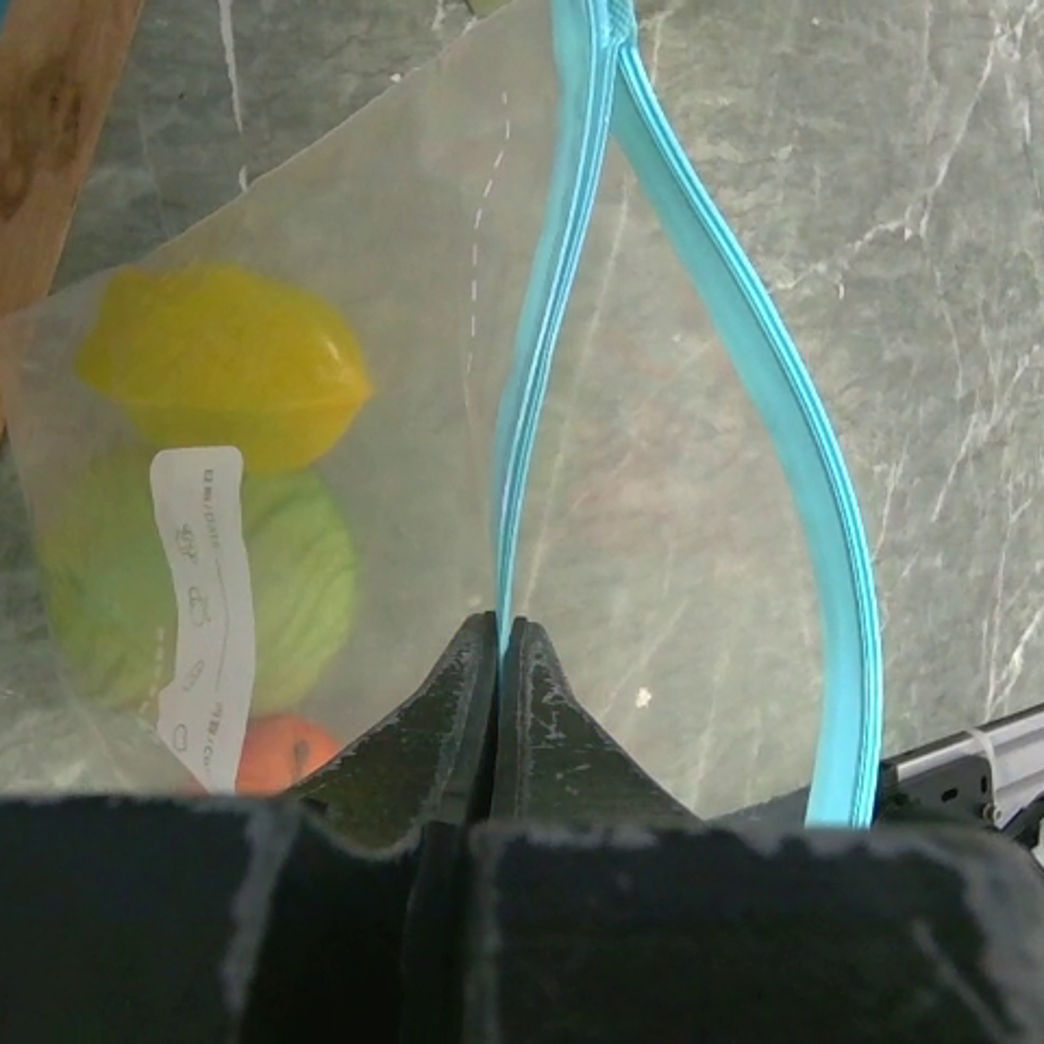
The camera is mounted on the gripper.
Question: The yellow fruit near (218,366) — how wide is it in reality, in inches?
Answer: The yellow fruit near (218,366): about 2.8 inches.

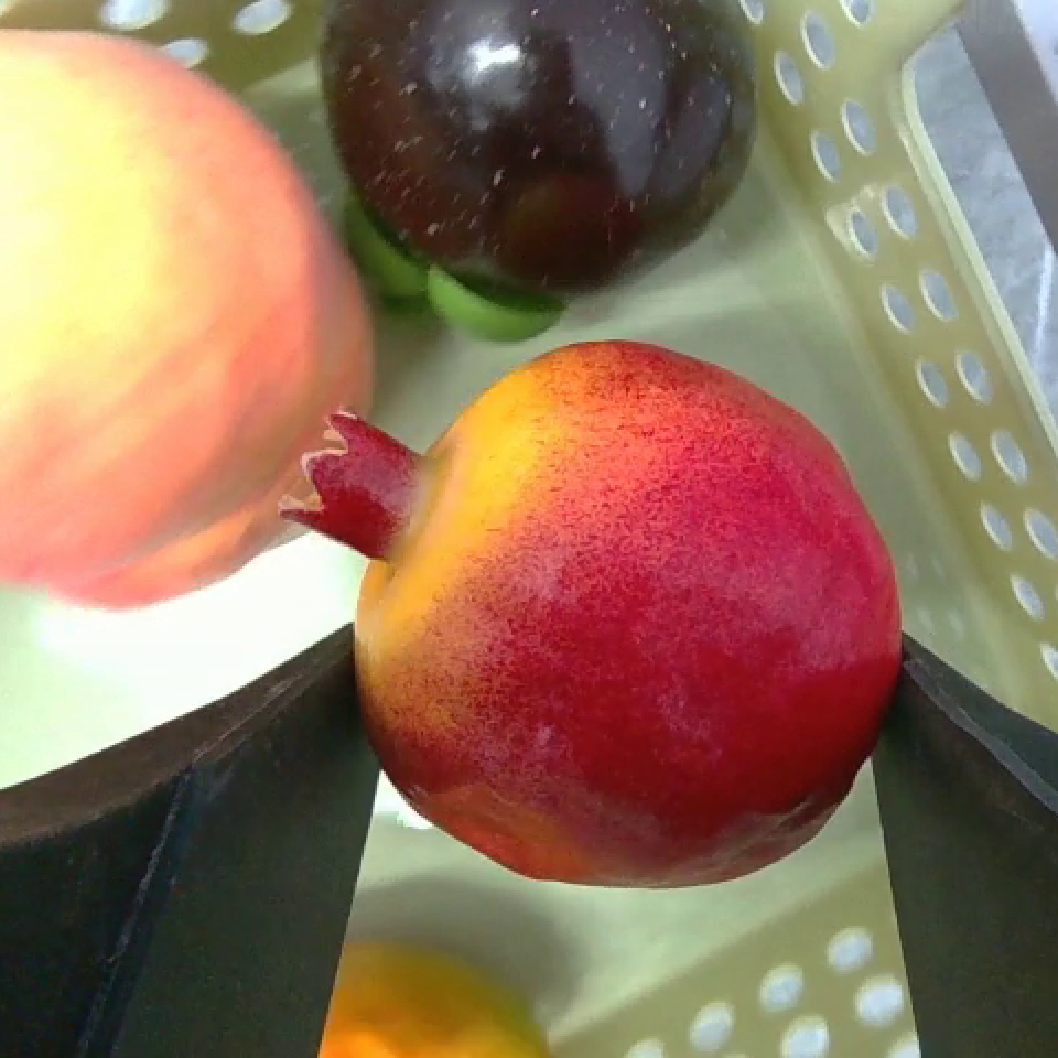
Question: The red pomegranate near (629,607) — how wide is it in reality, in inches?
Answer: The red pomegranate near (629,607): about 2.5 inches.

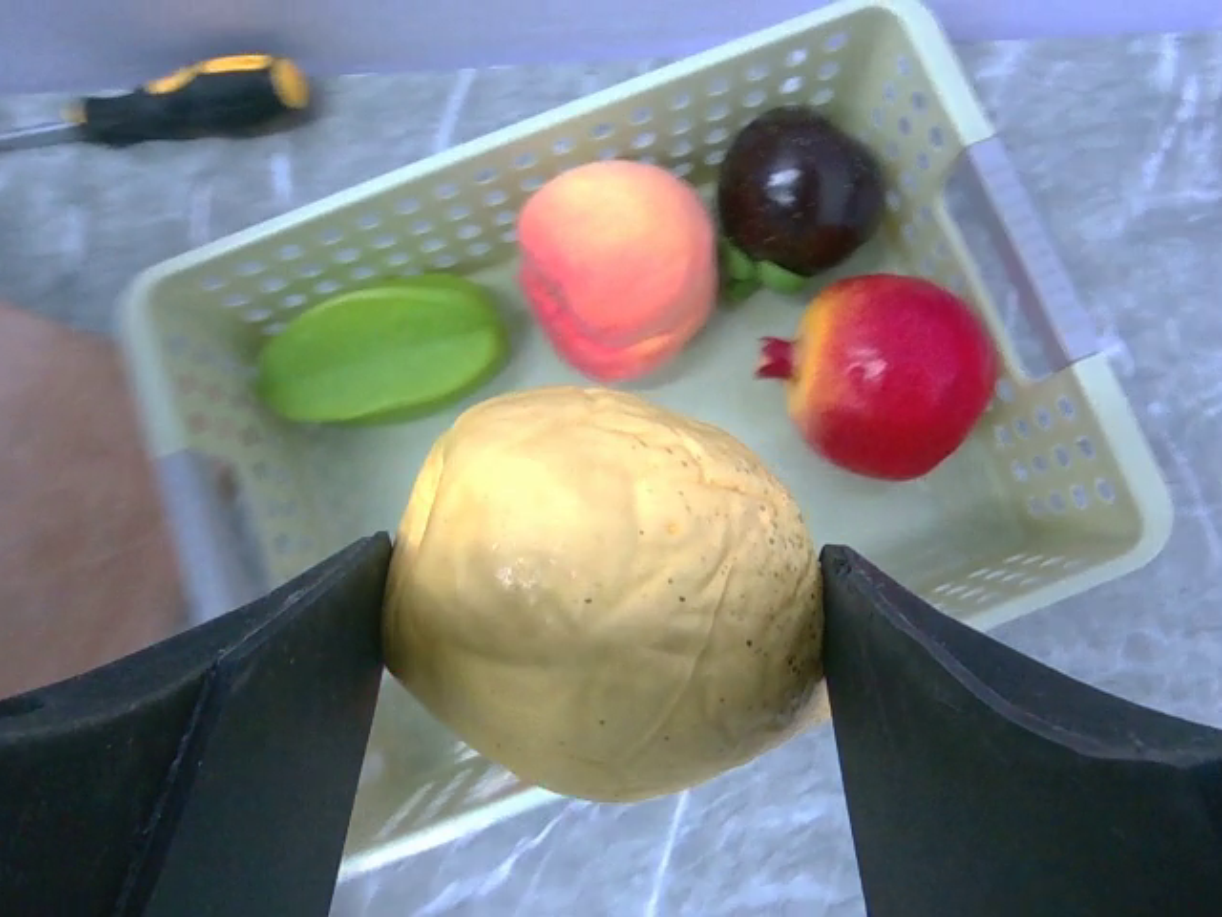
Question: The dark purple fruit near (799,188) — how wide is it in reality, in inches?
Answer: The dark purple fruit near (799,188): about 2.4 inches.

